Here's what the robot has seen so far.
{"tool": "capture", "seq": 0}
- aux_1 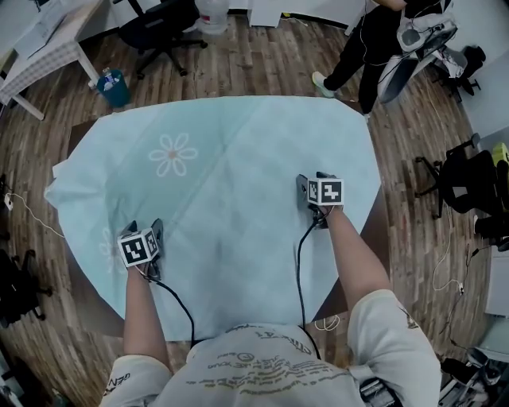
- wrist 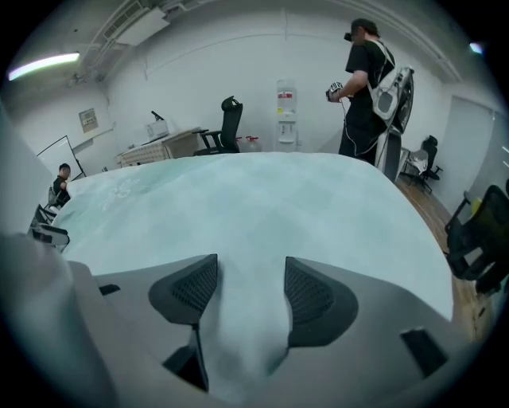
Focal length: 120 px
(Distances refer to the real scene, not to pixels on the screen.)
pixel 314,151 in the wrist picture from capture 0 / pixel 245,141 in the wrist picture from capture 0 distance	1.2 m.
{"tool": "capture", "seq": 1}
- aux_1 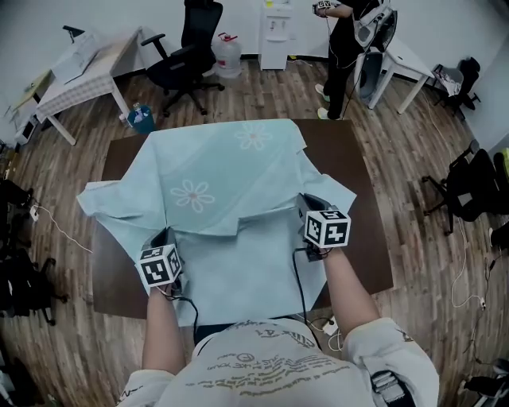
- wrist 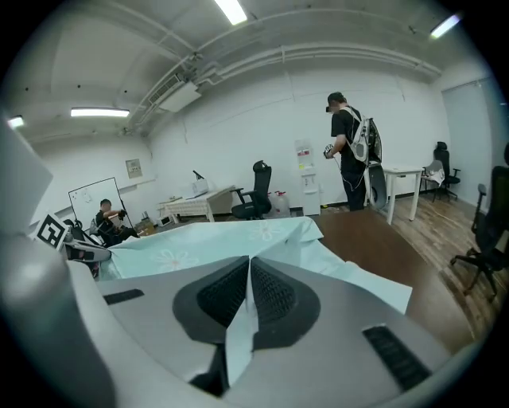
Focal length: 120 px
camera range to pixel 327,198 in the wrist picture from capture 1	2.1 m.
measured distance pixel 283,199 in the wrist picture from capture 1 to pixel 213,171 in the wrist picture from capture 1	1.7 m.
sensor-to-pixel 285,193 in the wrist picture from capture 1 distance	2.0 m.
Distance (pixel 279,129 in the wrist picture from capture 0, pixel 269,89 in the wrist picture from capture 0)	0.7 m.
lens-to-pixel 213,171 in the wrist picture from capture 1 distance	2.6 m.
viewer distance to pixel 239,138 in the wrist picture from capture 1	2.2 m.
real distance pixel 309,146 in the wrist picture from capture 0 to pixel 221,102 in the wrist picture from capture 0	1.6 m.
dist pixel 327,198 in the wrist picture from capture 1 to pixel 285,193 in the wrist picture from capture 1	0.9 m.
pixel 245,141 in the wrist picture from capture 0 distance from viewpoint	1.7 m.
